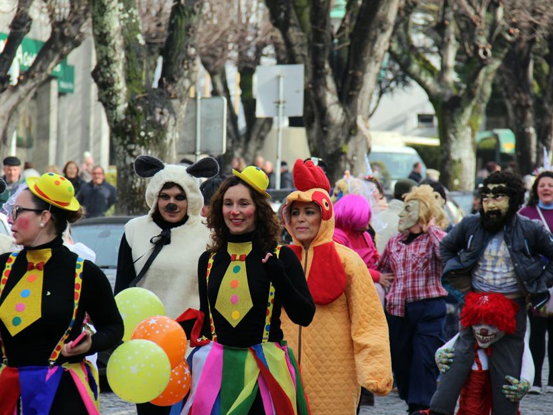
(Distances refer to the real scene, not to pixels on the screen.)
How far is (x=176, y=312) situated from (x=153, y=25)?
43.6 meters

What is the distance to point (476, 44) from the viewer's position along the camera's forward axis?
167 feet

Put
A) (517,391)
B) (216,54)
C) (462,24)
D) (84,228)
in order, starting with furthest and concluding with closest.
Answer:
(216,54) → (462,24) → (84,228) → (517,391)

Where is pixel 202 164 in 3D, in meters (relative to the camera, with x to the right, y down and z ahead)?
(-0.43, -0.25, 12.79)

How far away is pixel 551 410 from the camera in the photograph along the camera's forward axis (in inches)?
702

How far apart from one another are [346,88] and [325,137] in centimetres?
83

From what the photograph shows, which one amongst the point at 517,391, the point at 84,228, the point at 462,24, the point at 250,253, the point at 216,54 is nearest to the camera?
the point at 250,253

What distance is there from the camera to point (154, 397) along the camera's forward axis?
925cm

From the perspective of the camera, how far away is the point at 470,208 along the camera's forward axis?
36.0m

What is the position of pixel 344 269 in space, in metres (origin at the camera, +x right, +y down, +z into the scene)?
(0.35, 0.32, 11.40)

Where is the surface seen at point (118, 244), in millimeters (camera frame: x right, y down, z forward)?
(-1429, 333, 19933)

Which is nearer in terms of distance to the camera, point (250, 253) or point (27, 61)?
point (250, 253)

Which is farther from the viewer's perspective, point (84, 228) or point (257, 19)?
point (257, 19)

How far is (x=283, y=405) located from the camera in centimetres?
988

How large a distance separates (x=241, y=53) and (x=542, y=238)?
5680 centimetres

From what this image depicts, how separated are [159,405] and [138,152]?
17.8 m

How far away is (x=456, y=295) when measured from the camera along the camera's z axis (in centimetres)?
1479

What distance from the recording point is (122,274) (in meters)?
12.6

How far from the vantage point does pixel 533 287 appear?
14.0m

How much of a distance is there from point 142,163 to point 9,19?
39.6 metres

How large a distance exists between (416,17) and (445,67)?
15530 mm

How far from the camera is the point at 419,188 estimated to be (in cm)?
1763

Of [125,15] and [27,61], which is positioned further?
[27,61]
